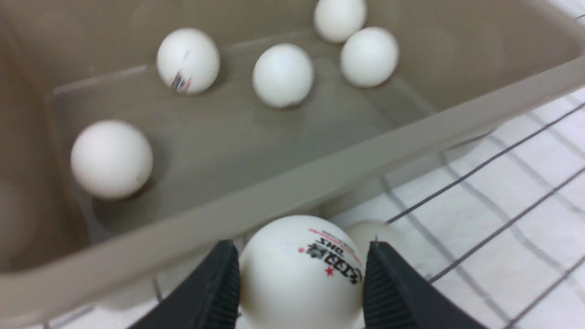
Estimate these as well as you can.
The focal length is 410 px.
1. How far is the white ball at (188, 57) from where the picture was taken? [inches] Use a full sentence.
The z-distance from the camera to the white ball at (188, 57) is 10.4in.
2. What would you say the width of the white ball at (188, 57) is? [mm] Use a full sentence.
Edge to edge, the white ball at (188, 57) spans 40mm.
